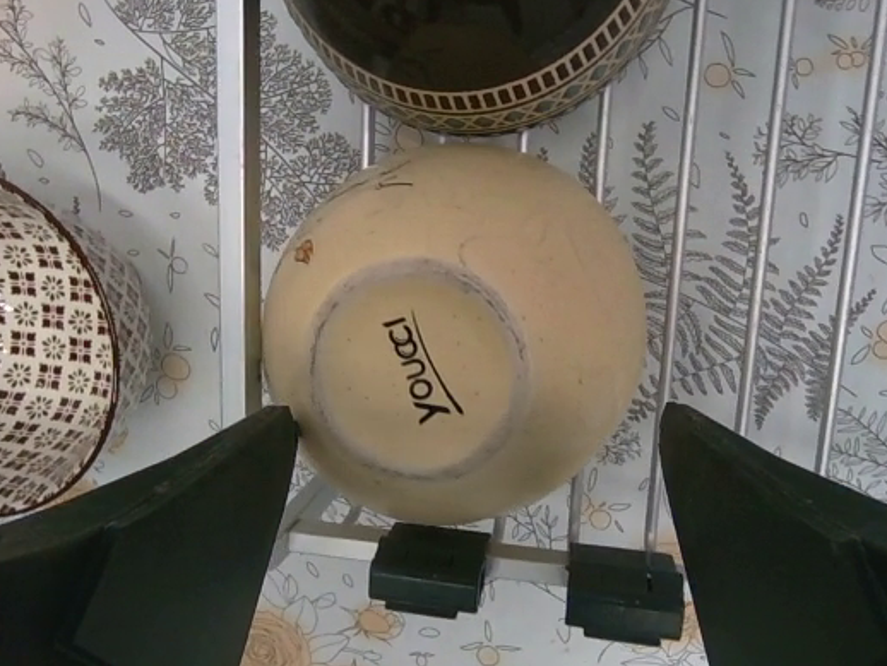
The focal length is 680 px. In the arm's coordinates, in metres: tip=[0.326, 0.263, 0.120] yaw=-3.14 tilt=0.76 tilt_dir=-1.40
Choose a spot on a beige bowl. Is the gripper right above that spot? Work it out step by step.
Beige bowl: pixel (456, 302)
Spot straight below the gripper: (475, 421)
Gap right in the image ≈ -0.003 m
Gap up in the image ≈ 0.027 m
Image right, in the arm's axes = (cos(yaw), sin(yaw)) = (cos(-3.14), sin(-3.14)) = (-1.000, -0.002)
Image up, in the arm's axes = (-sin(yaw), cos(yaw)) = (0.002, -1.000)
Move = gap right × image right + gap up × image up = -0.003 × (-1.000, -0.002) + 0.027 × (0.002, -1.000) = (0.003, -0.027) m
New position = tip + move = (0.326, 0.263) + (0.003, -0.027) = (0.329, 0.236) m
Distance to move = √(0.003² + (-0.027)²) = 0.027 m
Lined up (within 0.02 m)? 0.027 ≥ 0.02, so no
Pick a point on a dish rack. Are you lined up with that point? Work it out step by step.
Dish rack: pixel (303, 533)
Spot straight below the gripper: (475, 421)
Gap right in the image ≈ -0.056 m
Gap up in the image ≈ -0.045 m
Image right, in the arm's axes = (cos(yaw), sin(yaw)) = (cos(-3.14), sin(-3.14)) = (-1.000, -0.002)
Image up, in the arm's axes = (-sin(yaw), cos(yaw)) = (0.002, -1.000)
Move = gap right × image right + gap up × image up = -0.056 × (-1.000, -0.002) + (-0.045) × (0.002, -1.000) = (0.056, 0.045) m
New position = tip + move = (0.326, 0.263) + (0.056, 0.045) = (0.382, 0.308) m
Distance to move = √(0.056² + 0.045²) = 0.072 m
Lined up (within 0.02 m)? 0.072 ≥ 0.02, so no
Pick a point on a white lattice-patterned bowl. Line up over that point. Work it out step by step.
White lattice-patterned bowl: pixel (26, 351)
Spot straight below the gripper: (475, 421)
Gap right in the image ≈ -0.197 m
Gap up in the image ≈ -0.003 m
Image right, in the arm's axes = (cos(yaw), sin(yaw)) = (cos(-3.14), sin(-3.14)) = (-1.000, -0.002)
Image up, in the arm's axes = (-sin(yaw), cos(yaw)) = (0.002, -1.000)
Move = gap right × image right + gap up × image up = -0.197 × (-1.000, -0.002) + (-0.003) × (0.002, -1.000) = (0.197, 0.003) m
New position = tip + move = (0.326, 0.263) + (0.197, 0.003) = (0.523, 0.266) m
Distance to move = √(0.197² + 0.003²) = 0.197 m
Lined up before moving (within 0.02 m)? 0.197 ≥ 0.02, so no
